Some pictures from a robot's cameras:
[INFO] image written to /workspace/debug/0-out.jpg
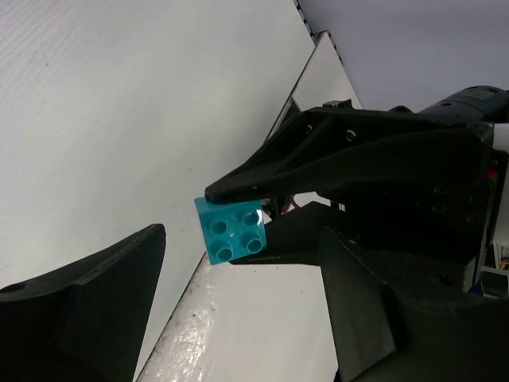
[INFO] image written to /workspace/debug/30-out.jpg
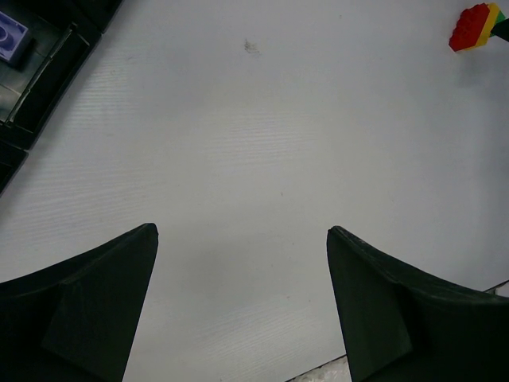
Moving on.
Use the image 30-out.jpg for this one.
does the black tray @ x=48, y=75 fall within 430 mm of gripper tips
Yes.
